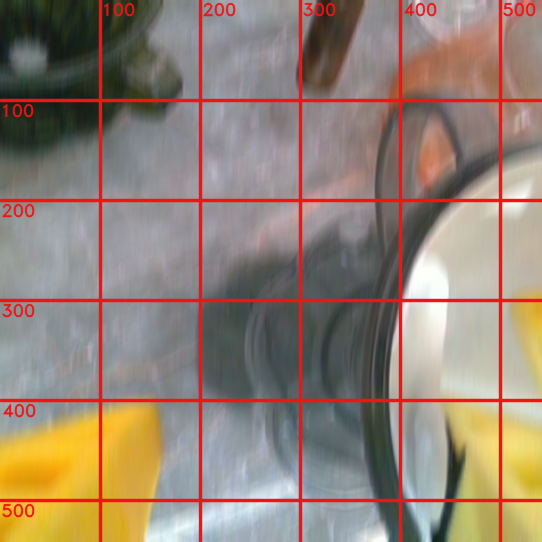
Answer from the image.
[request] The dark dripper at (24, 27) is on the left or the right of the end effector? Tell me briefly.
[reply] Looks like left.
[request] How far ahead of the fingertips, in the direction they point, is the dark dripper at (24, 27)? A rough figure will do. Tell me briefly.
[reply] 178 mm more.
